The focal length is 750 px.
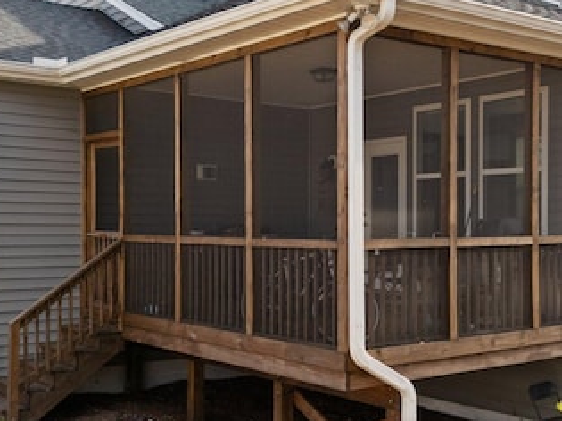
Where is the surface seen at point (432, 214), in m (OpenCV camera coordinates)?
(1.96, 0.06, 9.71)

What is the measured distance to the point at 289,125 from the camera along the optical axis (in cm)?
1073

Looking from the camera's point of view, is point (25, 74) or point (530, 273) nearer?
point (530, 273)

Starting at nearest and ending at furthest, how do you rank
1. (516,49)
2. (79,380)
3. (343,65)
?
(343,65) → (516,49) → (79,380)

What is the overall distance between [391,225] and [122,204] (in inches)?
161

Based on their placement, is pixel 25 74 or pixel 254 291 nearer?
pixel 254 291

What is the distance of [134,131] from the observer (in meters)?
7.79

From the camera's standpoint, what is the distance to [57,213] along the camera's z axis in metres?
7.99

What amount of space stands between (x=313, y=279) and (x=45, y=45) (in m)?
4.98

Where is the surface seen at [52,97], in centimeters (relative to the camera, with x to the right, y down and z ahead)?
(-240, -119, 797)

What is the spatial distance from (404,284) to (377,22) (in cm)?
177

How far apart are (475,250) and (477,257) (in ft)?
0.18

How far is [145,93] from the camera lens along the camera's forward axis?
335 inches

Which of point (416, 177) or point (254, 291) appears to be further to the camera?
point (416, 177)

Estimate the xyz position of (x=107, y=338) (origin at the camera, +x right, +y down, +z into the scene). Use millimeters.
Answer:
(-1663, 1227, 7204)

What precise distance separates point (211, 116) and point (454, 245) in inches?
203

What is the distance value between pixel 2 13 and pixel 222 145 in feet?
10.1

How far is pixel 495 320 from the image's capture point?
18.7ft

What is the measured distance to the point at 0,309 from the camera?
7.64m

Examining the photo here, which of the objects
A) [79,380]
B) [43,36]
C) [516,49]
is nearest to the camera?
[516,49]

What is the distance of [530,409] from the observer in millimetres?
6934

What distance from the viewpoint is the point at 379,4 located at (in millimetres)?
4547

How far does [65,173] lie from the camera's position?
26.4ft
